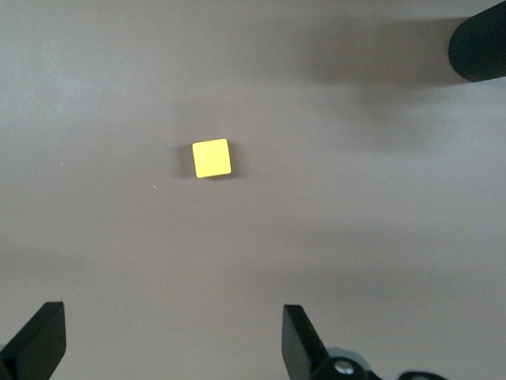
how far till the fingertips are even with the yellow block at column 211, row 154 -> 37.1 centimeters
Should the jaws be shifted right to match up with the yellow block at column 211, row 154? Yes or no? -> yes
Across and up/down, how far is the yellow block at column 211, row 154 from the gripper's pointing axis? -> 2.8 centimeters right, 5.3 centimeters up
